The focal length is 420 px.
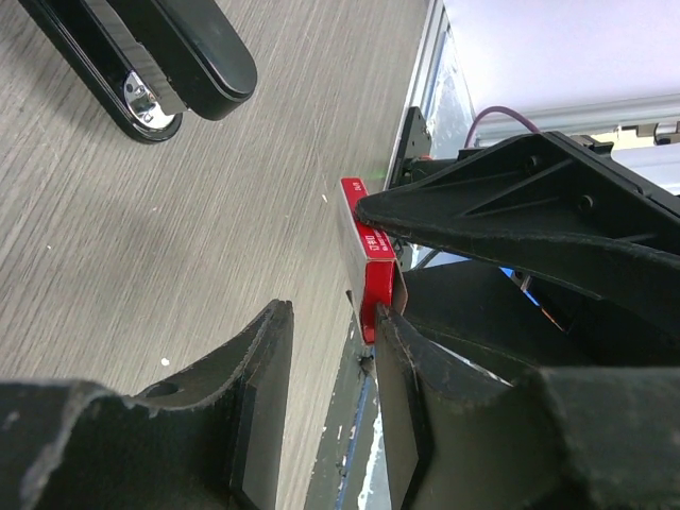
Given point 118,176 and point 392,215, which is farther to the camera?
point 118,176

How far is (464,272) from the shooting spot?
0.637 feet

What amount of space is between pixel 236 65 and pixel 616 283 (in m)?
0.16

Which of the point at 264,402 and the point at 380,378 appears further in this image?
the point at 380,378

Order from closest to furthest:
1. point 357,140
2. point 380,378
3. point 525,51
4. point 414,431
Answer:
1. point 414,431
2. point 380,378
3. point 357,140
4. point 525,51

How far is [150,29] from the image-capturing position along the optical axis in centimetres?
15.2

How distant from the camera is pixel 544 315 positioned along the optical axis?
0.17m

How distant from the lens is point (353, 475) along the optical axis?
418 mm

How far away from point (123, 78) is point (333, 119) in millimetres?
199

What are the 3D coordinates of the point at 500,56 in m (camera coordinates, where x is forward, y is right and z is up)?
(0.665, 0.257, 0.322)

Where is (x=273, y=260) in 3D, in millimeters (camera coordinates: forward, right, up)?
(300, -48, -3)

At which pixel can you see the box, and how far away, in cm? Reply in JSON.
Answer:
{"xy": [367, 267], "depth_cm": 13.5}

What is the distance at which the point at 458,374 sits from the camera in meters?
0.08

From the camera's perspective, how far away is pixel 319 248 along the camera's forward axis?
350 millimetres

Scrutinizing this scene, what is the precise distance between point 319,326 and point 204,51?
244 mm

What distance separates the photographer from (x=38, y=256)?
6.67 inches

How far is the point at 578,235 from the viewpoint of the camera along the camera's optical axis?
0.410 ft

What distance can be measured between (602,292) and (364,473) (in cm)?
38.6
